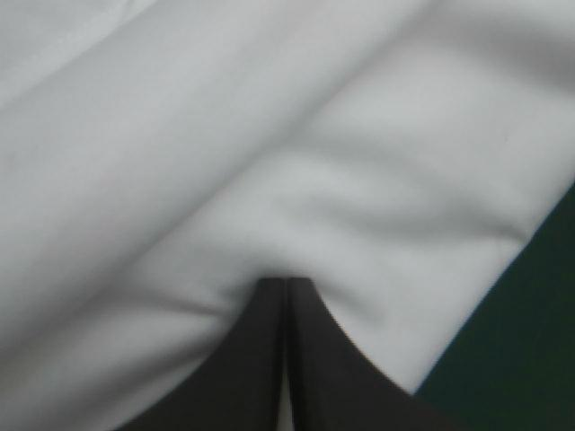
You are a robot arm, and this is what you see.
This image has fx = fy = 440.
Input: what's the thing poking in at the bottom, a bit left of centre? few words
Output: dark gripper fingers
Input: Tell me if the surface at (248, 321) is beyond 67mm from the camera. Write 1 for yes and 0 for no.
Output: 1
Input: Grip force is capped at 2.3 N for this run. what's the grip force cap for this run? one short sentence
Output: The grip force cap is 2.3 N.
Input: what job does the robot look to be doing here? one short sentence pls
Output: It seems to be handling or grasping a piece of cloth.
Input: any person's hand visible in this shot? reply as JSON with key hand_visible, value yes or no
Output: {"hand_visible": "no"}
